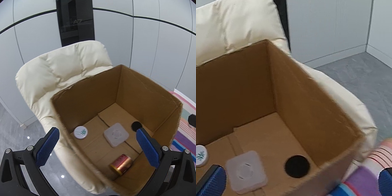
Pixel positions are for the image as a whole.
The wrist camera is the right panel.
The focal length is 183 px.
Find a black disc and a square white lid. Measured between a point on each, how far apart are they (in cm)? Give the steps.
Black disc: pixel (297, 166), depth ≈ 38.8 cm
Square white lid: pixel (246, 172), depth ≈ 35.3 cm
Offset in the image plane ≈ 10.6 cm
Depth offset = 38.8 − 35.3 = 3.5 cm
Total distance = √(offset in the image plane² + depth offset²) = √(10.6² + 3.5²) = 11.2 cm
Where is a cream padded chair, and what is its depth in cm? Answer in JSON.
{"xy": [205, 26], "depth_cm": 42.6}
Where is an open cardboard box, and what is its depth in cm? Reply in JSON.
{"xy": [229, 97], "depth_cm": 37.9}
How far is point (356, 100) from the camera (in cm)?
37.2
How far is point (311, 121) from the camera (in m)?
0.32
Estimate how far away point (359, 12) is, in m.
1.20
